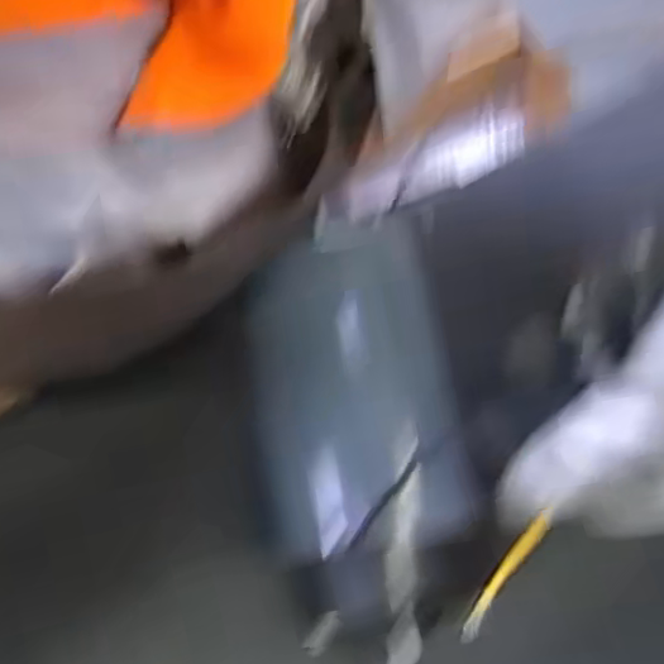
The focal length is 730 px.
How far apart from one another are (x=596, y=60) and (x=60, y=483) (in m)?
0.32

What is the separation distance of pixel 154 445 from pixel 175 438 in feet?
0.03

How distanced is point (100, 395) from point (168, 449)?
0.132 feet

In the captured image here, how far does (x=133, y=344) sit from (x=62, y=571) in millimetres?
109

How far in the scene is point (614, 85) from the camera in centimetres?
38.4

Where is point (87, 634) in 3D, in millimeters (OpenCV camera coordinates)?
(-109, 136, 303)

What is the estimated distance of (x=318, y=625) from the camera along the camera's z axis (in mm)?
294

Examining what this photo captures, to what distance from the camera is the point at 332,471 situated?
0.980 feet

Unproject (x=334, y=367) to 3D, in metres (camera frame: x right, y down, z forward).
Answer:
(0.000, 0.016, 0.309)

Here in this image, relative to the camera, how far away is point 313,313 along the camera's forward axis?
31.3 centimetres

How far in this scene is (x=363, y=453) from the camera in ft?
0.97

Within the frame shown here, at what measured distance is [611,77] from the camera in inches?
15.31

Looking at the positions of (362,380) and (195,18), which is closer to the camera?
(195,18)

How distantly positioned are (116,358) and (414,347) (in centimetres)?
12.9

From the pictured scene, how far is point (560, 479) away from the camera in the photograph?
0.831 feet

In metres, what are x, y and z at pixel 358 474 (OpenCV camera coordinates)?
(0.010, 0.058, 0.296)

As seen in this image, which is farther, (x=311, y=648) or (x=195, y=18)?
(x=311, y=648)

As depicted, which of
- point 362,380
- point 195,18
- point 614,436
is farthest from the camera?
point 362,380

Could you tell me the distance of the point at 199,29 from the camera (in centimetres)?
18.9

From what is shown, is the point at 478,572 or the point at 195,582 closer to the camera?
the point at 478,572

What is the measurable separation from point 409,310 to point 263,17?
6.21 inches

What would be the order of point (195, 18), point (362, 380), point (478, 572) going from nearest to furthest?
point (195, 18) → point (478, 572) → point (362, 380)

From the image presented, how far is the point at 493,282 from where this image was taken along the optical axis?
1.402ft
